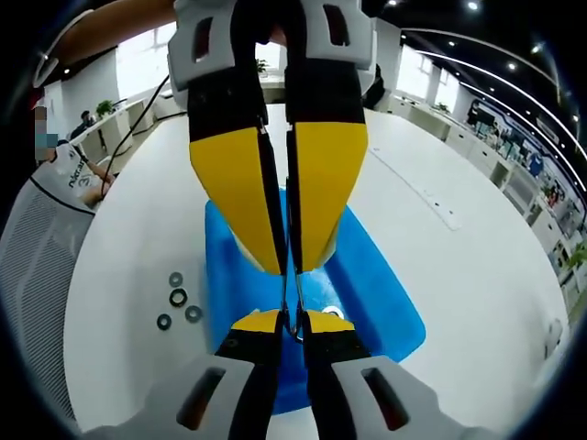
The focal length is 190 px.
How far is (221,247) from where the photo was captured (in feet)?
0.498

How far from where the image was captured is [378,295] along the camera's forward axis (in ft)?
0.430

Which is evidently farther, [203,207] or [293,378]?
[203,207]

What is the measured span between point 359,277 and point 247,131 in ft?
0.471

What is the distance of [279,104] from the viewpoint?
684mm

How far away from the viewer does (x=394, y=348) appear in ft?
0.311

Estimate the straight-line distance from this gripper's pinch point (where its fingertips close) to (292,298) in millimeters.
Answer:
33

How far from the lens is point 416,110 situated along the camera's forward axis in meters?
2.037

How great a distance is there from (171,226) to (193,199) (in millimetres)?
54

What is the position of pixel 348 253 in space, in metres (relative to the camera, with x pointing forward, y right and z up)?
(0.166, 0.047, -0.026)

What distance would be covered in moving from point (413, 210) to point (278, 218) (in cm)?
27.3

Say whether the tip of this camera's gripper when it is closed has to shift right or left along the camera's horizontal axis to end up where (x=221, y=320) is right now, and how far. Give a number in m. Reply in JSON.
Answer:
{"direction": "left", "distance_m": 0.049}

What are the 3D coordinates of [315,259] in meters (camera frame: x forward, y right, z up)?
(0.064, 0.007, -0.012)

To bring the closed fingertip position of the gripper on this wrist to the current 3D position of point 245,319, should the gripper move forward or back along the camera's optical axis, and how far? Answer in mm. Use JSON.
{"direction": "back", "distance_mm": 37}

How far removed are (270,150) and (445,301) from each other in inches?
9.01

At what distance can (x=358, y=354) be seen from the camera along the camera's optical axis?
6.3 cm

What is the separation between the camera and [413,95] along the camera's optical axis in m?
3.479

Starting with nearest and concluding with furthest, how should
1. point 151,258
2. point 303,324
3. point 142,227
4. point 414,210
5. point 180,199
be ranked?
1. point 303,324
2. point 151,258
3. point 142,227
4. point 180,199
5. point 414,210

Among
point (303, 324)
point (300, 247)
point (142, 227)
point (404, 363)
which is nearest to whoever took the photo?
point (300, 247)

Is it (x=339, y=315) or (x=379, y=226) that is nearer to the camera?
(x=339, y=315)

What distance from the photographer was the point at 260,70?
2.310 meters

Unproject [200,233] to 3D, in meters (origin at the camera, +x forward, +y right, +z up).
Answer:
(0.203, -0.108, -0.010)

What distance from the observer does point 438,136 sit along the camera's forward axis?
204.9 centimetres

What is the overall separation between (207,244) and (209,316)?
65mm

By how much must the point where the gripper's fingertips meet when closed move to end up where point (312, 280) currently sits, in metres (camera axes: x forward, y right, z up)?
(0.046, 0.011, 0.010)

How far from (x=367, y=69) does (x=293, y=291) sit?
162 millimetres

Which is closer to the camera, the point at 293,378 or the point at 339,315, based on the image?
the point at 293,378
